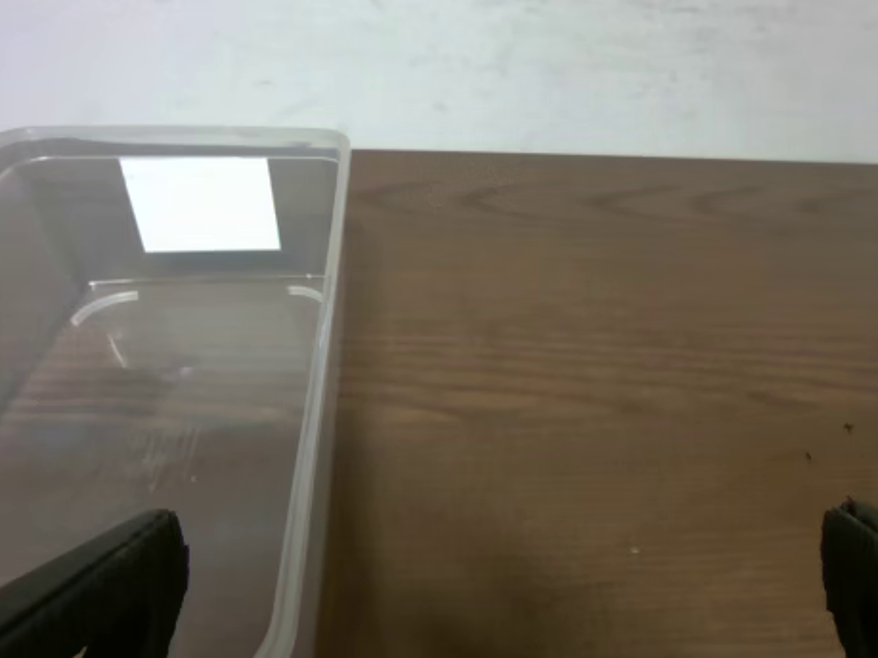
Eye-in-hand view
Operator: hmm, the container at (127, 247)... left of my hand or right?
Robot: Compared with the jaws, the container at (127, 247) is off to the left.
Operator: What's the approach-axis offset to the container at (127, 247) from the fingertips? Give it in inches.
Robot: The remaining forward travel before the fingers are even with the container at (127, 247) is 11.3 in.
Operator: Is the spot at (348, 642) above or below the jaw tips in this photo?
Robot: In the photo, the spot at (348, 642) is below the jaw tips.
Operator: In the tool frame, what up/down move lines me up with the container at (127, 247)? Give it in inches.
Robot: For the arm to point straight at the container at (127, 247), its up/down shift in gripper coordinates is 2.3 in down.
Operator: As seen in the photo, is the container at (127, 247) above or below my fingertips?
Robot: The container at (127, 247) appears above the fingertips in the photo.
